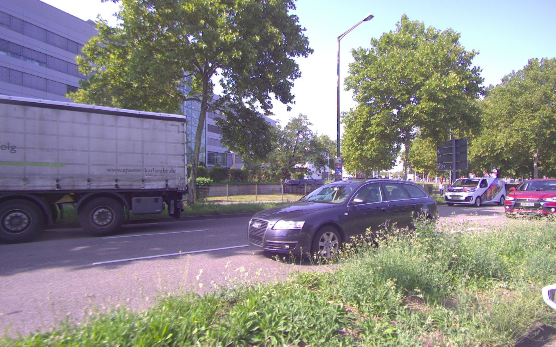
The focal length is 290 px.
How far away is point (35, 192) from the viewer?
751 centimetres

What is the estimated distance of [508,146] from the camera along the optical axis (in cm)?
3301

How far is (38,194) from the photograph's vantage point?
756 centimetres

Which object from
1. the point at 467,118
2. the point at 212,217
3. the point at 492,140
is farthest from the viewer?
the point at 492,140

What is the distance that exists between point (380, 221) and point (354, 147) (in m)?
22.1

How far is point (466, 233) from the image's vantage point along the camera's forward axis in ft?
16.6

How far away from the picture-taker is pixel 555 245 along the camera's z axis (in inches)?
190

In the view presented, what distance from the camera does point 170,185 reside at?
8.79 metres

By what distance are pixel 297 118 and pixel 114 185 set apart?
25272 millimetres

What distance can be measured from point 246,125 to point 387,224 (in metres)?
13.8

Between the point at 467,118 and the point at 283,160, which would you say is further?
the point at 283,160

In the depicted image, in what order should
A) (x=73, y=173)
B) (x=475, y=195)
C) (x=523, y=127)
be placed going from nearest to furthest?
(x=73, y=173), (x=475, y=195), (x=523, y=127)

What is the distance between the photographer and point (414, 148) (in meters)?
42.7

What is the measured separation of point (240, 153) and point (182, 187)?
9759 mm

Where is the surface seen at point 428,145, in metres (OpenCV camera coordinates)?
(22.19, -4.26, 42.66)

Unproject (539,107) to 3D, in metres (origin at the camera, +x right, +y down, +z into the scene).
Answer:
(26.95, -6.78, 29.62)

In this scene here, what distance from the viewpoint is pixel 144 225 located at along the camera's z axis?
9.59 m

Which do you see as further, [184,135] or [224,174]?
[224,174]

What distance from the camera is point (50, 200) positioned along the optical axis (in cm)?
767

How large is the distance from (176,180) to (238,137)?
344 inches

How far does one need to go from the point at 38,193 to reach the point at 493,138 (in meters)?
40.3

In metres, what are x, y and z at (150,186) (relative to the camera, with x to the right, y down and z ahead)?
(-3.88, 0.33, 8.56)

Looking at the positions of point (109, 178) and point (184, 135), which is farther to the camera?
point (184, 135)
